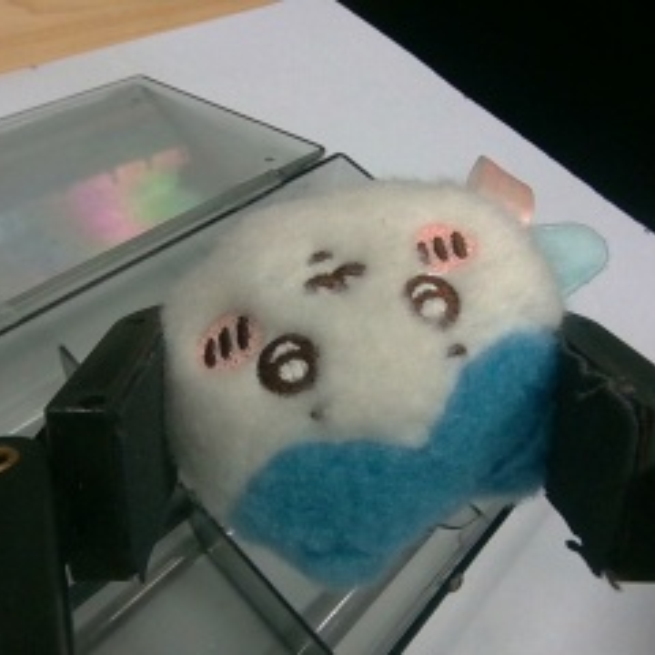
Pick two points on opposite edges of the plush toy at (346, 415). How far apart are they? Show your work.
Real span ~ 5.3 cm
Edge pixels: (302, 573), (413, 181)
Apparent span = sqrt((413 - 302)**2 + (573 - 181)**2) = 407 px
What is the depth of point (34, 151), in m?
0.253
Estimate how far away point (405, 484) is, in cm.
7.1
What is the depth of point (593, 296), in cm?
27.6
